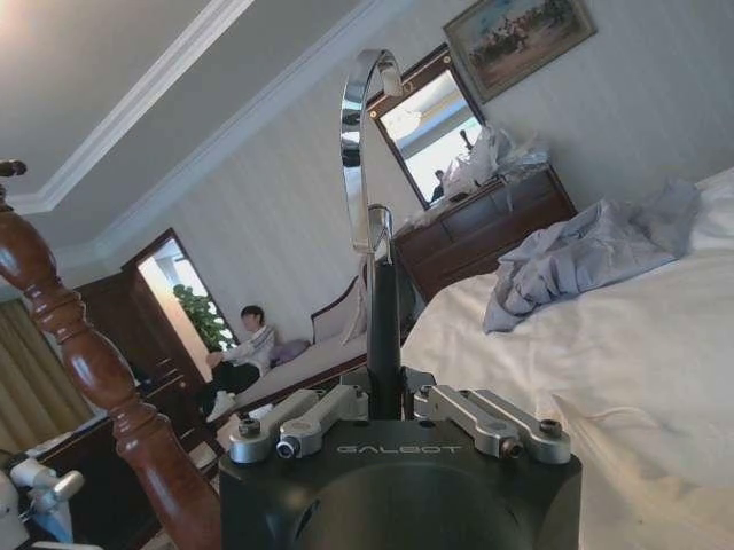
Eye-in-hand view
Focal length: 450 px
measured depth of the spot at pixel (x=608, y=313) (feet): 2.4
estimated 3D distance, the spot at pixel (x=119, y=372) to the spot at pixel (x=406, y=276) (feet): 9.0
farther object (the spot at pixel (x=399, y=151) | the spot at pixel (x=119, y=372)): spot at pixel (x=399, y=151)
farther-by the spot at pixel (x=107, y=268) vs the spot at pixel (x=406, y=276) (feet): 4.2
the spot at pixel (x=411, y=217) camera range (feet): 11.0
